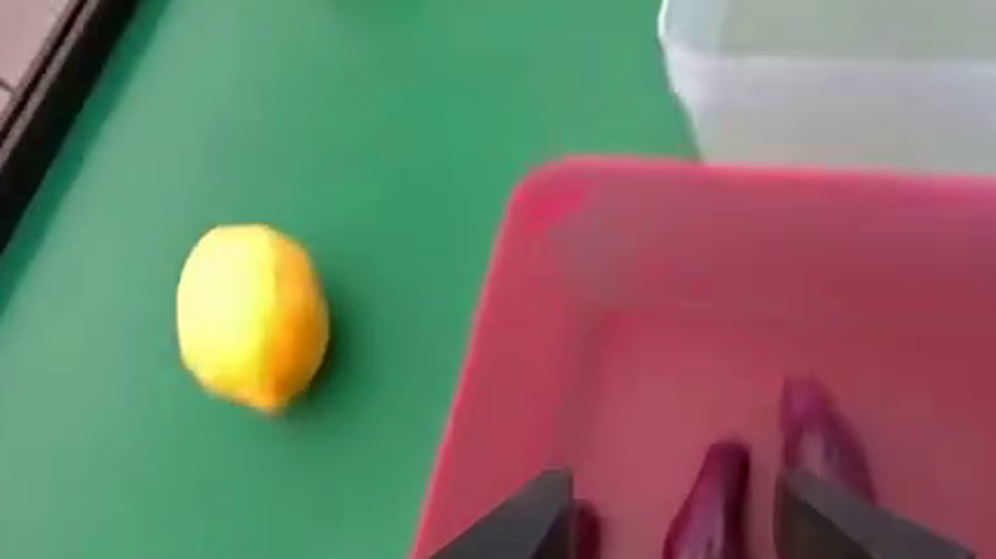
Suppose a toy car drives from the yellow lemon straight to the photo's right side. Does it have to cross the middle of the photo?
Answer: Yes
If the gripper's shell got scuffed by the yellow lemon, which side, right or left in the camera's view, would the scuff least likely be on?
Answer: Right
